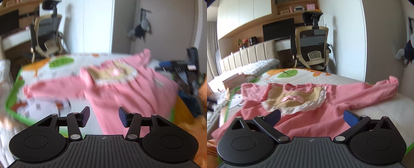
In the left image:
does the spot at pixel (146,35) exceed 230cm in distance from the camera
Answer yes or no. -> no
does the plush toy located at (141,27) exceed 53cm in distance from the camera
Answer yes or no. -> yes
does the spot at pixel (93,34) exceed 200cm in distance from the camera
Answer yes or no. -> no
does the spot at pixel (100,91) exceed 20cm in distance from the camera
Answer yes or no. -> yes
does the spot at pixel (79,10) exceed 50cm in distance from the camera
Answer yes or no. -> yes
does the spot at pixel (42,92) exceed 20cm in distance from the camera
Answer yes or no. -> yes
